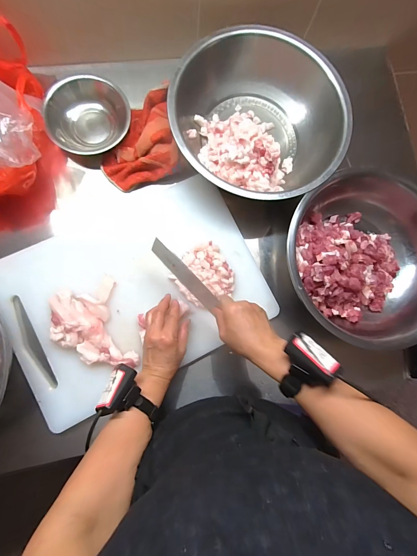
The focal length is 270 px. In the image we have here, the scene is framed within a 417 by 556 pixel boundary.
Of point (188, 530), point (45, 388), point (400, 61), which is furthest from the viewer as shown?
point (400, 61)

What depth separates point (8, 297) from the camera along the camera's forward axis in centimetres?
50.6

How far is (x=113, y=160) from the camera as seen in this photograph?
558 mm

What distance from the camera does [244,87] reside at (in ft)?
1.97

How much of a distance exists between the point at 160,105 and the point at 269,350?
51.9 cm

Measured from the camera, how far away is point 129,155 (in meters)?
0.55

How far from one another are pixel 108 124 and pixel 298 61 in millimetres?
409

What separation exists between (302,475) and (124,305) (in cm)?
40.6

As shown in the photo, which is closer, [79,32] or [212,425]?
[212,425]

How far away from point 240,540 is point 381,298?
552 millimetres

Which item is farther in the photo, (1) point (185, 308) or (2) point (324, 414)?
(1) point (185, 308)

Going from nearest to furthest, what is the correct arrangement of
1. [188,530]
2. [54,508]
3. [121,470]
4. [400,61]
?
[188,530] < [54,508] < [121,470] < [400,61]

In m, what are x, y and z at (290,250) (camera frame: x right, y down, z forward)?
(0.146, -0.050, 0.488)

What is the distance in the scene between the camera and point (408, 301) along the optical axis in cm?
57.7

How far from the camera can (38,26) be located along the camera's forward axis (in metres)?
0.58

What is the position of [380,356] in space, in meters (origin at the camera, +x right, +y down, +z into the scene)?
(0.924, 0.418, 1.458)

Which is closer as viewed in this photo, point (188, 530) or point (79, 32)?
point (188, 530)

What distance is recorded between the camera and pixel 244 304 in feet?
1.36

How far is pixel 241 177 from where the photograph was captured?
531 mm

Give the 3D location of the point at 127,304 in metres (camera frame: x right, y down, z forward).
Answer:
(-0.157, 0.051, 0.526)

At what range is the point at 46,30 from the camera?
1.951 ft

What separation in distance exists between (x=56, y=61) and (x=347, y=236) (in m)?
0.76

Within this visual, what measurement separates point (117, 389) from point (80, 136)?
508mm
